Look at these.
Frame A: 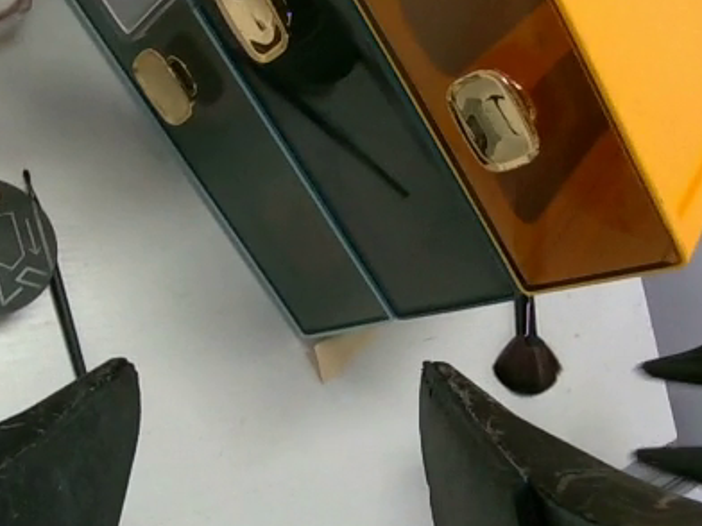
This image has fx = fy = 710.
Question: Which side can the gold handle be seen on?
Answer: right

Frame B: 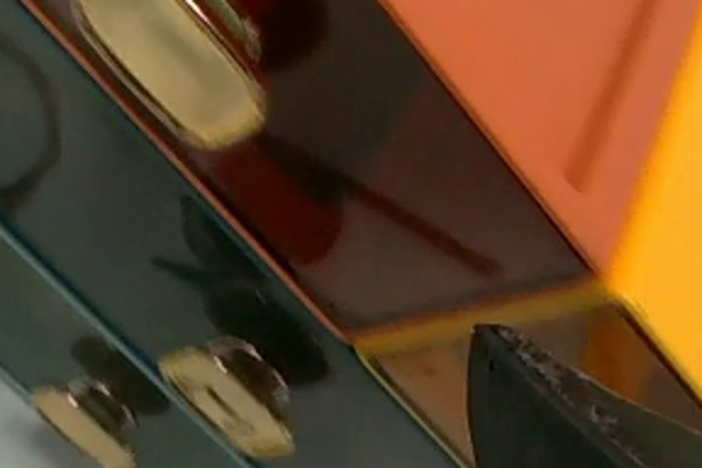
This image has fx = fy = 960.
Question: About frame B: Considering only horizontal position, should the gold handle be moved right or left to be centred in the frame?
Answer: right

